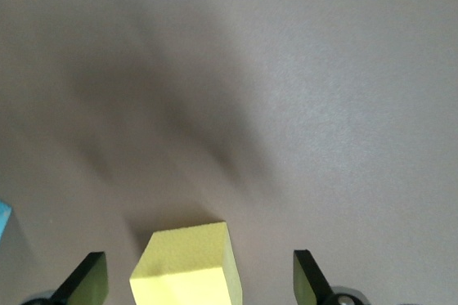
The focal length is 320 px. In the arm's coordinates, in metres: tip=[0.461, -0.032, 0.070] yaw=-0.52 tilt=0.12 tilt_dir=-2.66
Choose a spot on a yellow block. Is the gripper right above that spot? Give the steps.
Yellow block: at (188, 277)
Spot straight below the gripper: (213, 196)
Gap right in the picture ≈ -0.009 m
Gap up in the picture ≈ -0.026 m
Picture right, in the arm's axes = (cos(yaw), sin(yaw)) = (cos(-0.52), sin(-0.52)) = (0.868, -0.497)
Picture up, in the arm's axes = (-sin(yaw), cos(yaw)) = (0.497, 0.868)
Move = gap right × picture right + gap up × picture up = -0.009 × (0.868, -0.497) + (-0.026) × (0.497, 0.868) = (-0.021, -0.018) m
Target = tip + move = (0.461, -0.032) + (-0.021, -0.018) = (0.440, -0.050) m
Length of the move = √((-0.021)² + (-0.018)²) = 0.028 m
Lined up (within 0.02 m)? 0.028 ≥ 0.02, so no
